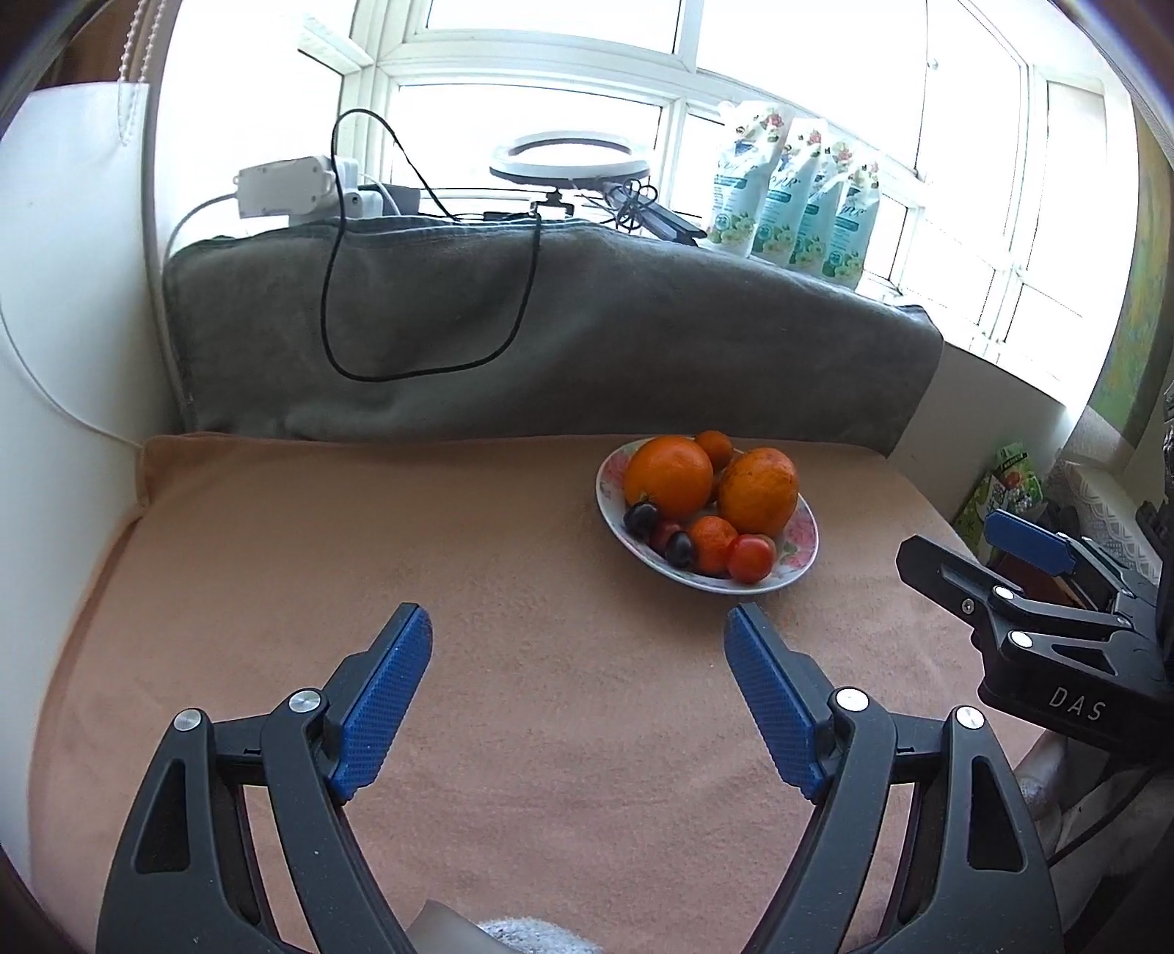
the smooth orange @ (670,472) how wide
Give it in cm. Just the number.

6.4

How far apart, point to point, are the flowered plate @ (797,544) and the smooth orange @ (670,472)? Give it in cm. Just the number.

11.7

